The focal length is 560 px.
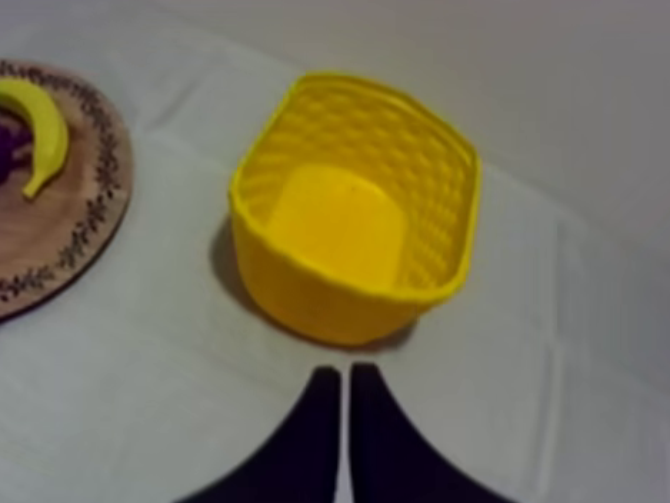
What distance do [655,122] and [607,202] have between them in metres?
0.12

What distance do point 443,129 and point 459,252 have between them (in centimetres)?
12.6

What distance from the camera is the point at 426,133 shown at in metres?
0.49

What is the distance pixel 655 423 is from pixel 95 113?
2.106 ft

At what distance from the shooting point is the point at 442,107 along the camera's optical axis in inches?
24.38

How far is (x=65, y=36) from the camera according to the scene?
55.4 cm

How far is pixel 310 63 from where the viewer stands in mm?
625

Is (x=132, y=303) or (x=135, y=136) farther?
(x=135, y=136)

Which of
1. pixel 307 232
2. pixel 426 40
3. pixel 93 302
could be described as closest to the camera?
pixel 93 302

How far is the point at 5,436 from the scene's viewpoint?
31.6 centimetres

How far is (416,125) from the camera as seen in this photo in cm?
49.0

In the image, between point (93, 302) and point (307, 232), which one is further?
point (307, 232)

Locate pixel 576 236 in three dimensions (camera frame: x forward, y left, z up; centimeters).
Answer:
(62.0, -28.8, 1.8)

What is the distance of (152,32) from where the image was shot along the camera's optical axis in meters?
0.60

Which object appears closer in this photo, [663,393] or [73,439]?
[73,439]

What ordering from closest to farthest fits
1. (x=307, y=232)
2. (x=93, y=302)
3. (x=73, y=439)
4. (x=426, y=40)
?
1. (x=73, y=439)
2. (x=93, y=302)
3. (x=307, y=232)
4. (x=426, y=40)

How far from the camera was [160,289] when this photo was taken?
0.42m

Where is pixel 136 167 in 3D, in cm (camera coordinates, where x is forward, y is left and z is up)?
(47.9, 18.0, 7.6)

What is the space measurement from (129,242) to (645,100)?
55.0 cm

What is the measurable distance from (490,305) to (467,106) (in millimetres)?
238

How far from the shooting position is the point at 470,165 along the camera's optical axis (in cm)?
46.8

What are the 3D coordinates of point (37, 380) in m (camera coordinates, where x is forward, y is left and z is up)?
(0.347, 0.212, -0.091)

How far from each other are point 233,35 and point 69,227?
1.086 ft
